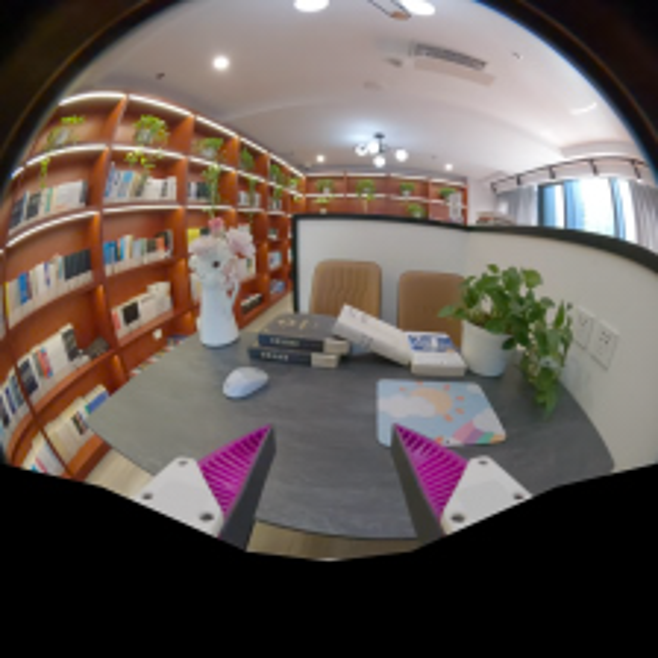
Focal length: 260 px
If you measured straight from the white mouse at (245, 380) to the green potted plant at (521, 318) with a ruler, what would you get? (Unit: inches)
24.1 in

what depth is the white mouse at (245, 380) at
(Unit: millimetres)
508 mm

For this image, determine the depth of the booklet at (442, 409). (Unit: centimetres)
46.4 cm

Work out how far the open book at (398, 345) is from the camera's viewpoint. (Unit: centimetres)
64.1 cm

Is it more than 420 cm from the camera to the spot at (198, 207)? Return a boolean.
false

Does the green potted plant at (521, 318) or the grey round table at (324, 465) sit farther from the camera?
the green potted plant

